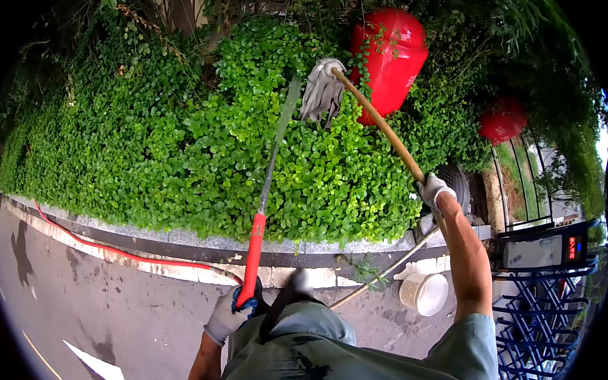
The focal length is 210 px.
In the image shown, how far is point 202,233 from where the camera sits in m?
0.933

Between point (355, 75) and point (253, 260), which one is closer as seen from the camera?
point (253, 260)

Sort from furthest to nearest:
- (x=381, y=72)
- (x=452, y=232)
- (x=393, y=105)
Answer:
(x=393, y=105)
(x=381, y=72)
(x=452, y=232)

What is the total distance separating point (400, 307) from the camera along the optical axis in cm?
126.0

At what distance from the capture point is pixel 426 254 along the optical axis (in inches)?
54.87

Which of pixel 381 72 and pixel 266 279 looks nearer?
pixel 381 72

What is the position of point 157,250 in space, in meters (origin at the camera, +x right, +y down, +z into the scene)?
(-1.001, 0.411, 1.139)

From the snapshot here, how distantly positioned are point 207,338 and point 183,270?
3.410 feet

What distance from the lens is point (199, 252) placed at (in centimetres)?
118.1

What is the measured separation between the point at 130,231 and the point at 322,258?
134.4 centimetres

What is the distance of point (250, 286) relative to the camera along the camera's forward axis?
0.403 meters

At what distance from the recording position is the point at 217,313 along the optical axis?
0.359 meters

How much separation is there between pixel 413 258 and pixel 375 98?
46.25 inches

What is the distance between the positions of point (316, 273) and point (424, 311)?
0.811 metres

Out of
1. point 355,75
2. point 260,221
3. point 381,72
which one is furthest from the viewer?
point 355,75

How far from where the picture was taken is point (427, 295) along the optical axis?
127.1cm

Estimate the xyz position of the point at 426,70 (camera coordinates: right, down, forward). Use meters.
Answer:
(1.000, -0.978, 1.299)

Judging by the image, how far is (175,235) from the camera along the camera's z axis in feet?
3.666

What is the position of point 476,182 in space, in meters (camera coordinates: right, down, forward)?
(1.943, -0.100, 1.764)

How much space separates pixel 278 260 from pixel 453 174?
1646 millimetres

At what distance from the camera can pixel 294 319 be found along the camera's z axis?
440mm

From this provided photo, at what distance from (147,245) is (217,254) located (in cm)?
55.5

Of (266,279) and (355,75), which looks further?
(266,279)
